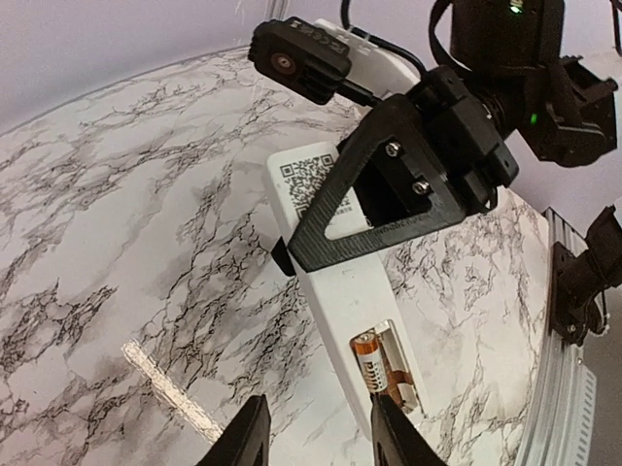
Compared with the QR label seen at [306, 180], the spot at pixel [76, 57] is farther from the lens by 21.0 cm.
The actual distance between the seated battery seen at [367, 354] and the QR label seen at [306, 180] is close to 8.0 cm.
From the lens, the spot at pixel [344, 216] is about 14.4 cm away.
From the viewpoint of this photo, the seated battery seen at [367, 354] is 13.3 cm away.
The picture puts the spot at pixel [292, 303] at a depth of 27.6 cm.
The estimated depth of the spot at pixel [535, 178] from the camera is 54.2 cm.
As the crow flies, the spot at pixel [594, 278] to the spot at pixel [532, 42] is 36.5 cm.
